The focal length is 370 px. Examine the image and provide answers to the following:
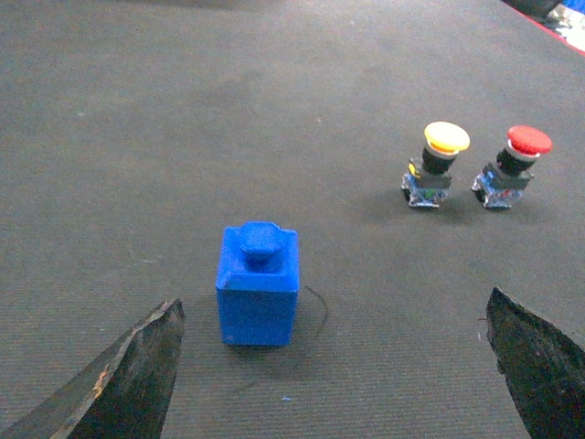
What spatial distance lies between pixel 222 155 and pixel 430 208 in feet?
0.727

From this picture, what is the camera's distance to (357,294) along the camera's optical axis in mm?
286

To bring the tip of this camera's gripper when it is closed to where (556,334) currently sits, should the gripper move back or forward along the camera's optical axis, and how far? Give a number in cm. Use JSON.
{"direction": "back", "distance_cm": 2.0}

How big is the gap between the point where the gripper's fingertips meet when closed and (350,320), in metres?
0.178

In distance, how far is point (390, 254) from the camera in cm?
31.8

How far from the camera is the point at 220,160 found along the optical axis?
392 mm

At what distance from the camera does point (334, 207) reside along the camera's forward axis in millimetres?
354

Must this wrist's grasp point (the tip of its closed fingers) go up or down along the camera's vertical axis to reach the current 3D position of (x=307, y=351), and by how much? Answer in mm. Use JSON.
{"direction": "down", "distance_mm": 61}

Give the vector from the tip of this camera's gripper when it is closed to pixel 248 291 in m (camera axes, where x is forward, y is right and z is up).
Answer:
(0.100, -0.037, -0.012)

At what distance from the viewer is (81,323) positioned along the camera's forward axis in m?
0.249

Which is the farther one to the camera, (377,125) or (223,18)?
(223,18)

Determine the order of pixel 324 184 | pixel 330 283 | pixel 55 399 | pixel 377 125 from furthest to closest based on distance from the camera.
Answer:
pixel 377 125
pixel 324 184
pixel 330 283
pixel 55 399

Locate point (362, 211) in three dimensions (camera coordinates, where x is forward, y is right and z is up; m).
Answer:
(0.353, 0.059, 0.015)

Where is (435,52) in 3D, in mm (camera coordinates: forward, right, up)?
(708, 258, 336)

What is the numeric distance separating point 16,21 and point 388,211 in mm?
673

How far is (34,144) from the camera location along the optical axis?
380mm

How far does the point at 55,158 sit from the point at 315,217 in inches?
10.49

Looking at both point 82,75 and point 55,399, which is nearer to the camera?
point 55,399

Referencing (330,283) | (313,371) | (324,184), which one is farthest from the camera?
(324,184)

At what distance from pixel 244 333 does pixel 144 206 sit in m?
0.166

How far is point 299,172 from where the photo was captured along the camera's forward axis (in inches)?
15.31

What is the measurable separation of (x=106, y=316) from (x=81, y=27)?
1.891 feet

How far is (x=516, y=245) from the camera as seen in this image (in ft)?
1.126

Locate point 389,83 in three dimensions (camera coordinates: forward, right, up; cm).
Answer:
(58.1, 14.0, 22.7)

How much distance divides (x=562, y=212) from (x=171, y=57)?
562 millimetres

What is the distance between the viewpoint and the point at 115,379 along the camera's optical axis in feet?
0.232

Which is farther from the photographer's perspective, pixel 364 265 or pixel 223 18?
pixel 223 18
